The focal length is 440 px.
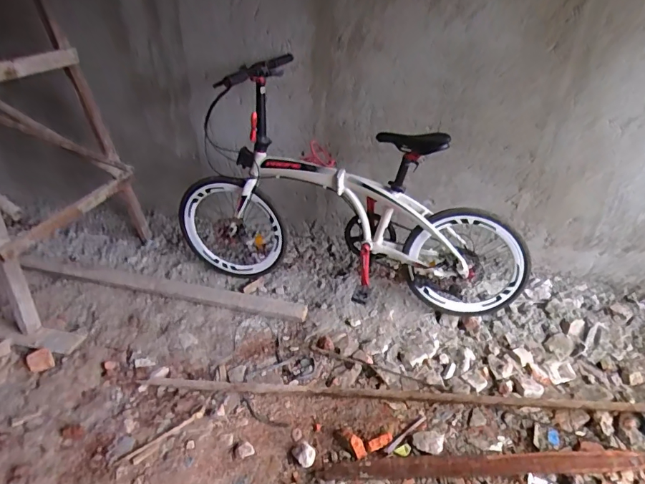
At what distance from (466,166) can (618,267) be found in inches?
33.53

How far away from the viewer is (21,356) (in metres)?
1.85

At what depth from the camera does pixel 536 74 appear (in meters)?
1.62

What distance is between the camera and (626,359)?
5.480ft

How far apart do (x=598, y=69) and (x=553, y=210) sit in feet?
1.96

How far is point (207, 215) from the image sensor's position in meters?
2.27

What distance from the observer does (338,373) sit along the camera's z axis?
168.3 cm

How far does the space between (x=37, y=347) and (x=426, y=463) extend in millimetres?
1556

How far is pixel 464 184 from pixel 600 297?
813 millimetres

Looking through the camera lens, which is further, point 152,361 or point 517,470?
point 152,361

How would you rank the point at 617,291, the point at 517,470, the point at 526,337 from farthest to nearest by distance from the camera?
the point at 617,291
the point at 526,337
the point at 517,470

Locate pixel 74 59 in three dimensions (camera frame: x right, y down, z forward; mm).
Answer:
(-987, -735, 1878)

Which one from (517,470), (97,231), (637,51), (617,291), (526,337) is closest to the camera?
(517,470)

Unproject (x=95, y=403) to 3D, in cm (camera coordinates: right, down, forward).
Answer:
(-80.5, 57.8, 166.5)

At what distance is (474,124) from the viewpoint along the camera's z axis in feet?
5.92

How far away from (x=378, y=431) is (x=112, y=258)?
164.8cm

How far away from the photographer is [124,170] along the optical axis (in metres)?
2.21

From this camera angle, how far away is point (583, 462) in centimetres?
127.5

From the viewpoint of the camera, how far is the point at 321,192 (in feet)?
6.72

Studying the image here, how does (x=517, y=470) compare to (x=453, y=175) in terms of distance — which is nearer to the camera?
(x=517, y=470)

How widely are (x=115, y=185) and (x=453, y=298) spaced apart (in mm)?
1662

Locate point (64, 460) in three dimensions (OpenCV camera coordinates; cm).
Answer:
(-82.5, 70.5, 150.7)
